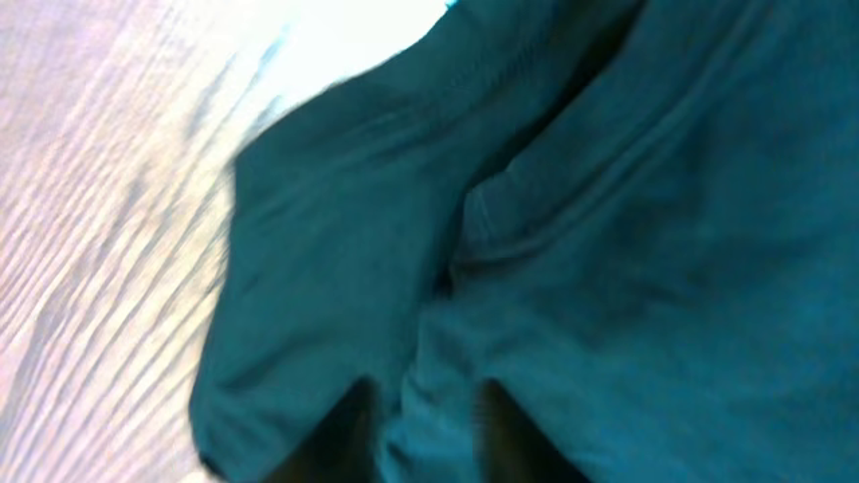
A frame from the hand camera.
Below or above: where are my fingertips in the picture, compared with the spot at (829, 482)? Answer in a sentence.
In the picture, the fingertips are above the spot at (829, 482).
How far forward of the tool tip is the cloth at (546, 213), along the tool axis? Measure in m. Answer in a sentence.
The approach depth from the fingertips to the cloth at (546, 213) is about 0.067 m.
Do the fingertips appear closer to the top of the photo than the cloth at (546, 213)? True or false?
False.
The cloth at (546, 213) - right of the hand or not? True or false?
True.
